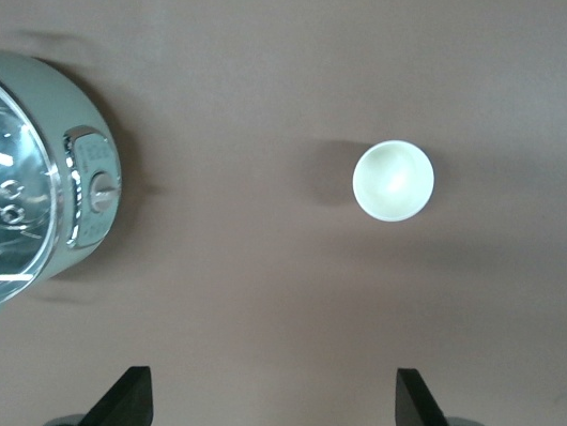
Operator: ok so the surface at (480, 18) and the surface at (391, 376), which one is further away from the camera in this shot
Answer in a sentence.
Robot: Seen from the camera, of the surface at (480, 18) and the surface at (391, 376) the further one is the surface at (391, 376).
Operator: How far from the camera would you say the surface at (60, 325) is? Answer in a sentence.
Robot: In camera coordinates, the surface at (60, 325) has a depth of 55.7 centimetres.
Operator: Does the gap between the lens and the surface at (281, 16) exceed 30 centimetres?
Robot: yes
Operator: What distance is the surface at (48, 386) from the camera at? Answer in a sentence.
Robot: The range from the camera to the surface at (48, 386) is 58.2 centimetres.
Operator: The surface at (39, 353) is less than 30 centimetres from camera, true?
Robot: no
